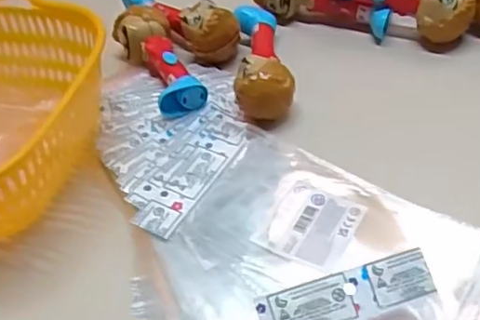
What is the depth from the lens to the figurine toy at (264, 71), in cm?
47.9
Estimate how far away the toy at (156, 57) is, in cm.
48.1
